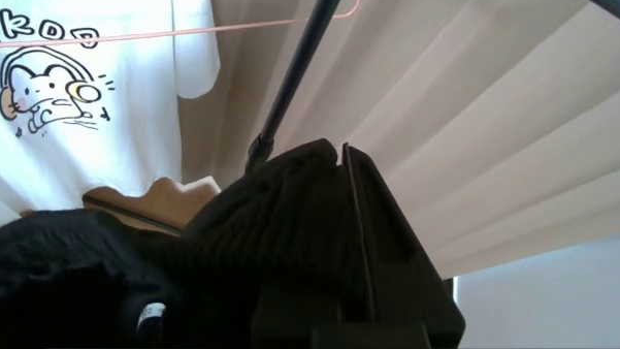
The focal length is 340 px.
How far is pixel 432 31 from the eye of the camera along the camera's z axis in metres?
0.573

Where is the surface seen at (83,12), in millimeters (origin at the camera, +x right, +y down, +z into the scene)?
(-302, -215, 448)

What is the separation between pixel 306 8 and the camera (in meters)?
0.584

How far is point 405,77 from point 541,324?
2.898 feet

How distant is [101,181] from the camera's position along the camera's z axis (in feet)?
2.840

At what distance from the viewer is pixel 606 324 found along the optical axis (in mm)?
849

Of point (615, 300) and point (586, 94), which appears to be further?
point (615, 300)

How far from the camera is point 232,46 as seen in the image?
75.3 centimetres

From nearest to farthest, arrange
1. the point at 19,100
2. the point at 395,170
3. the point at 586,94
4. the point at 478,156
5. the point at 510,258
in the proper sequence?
the point at 19,100, the point at 586,94, the point at 478,156, the point at 395,170, the point at 510,258

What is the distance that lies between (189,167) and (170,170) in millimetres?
262

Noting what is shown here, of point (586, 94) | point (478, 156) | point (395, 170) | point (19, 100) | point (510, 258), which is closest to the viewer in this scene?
point (19, 100)

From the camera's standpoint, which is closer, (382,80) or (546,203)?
(382,80)

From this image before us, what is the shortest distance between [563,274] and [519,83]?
71.2 centimetres

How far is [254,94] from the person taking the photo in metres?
0.819

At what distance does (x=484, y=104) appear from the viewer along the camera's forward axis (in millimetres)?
672

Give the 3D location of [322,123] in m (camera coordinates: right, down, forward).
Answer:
(0.034, -0.132, 0.875)

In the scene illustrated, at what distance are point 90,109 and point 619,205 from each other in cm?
119.1

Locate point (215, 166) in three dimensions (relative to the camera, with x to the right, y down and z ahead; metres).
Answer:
(-0.335, -0.027, 1.207)

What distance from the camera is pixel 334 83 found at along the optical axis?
0.759 m

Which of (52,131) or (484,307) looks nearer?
(52,131)

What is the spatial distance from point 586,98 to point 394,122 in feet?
1.161

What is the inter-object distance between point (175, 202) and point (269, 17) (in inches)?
33.68

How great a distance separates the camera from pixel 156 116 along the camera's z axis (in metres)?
0.706
